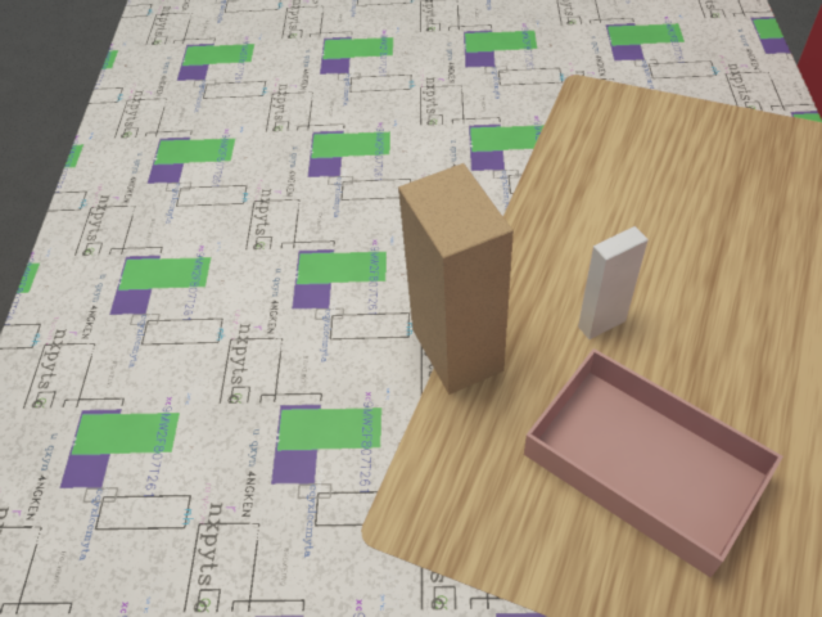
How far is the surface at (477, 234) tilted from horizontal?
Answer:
1 deg
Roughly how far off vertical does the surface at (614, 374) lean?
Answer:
0 deg
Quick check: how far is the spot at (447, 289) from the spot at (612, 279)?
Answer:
16 cm
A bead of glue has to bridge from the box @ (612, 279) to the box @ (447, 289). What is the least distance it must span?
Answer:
8 cm
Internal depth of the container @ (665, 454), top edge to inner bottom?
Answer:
3 cm
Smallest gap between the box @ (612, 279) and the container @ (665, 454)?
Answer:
3 cm
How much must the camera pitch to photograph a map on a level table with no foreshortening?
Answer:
37 deg
